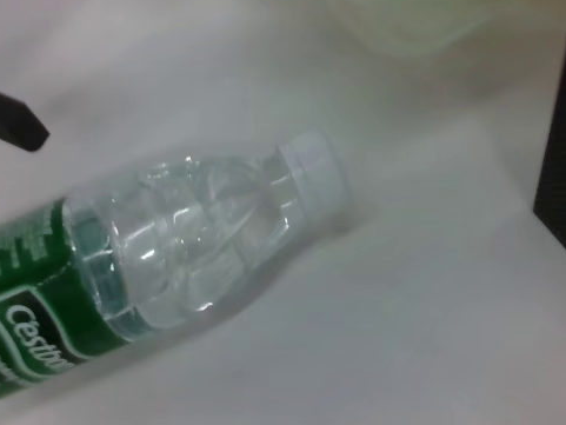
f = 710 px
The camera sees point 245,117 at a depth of 32.5 centimeters.
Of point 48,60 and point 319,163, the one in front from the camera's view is point 319,163.
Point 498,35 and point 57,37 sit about 21.9 centimeters from each other.
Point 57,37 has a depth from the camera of 37.4 centimeters.
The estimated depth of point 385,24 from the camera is 32.6 centimeters.
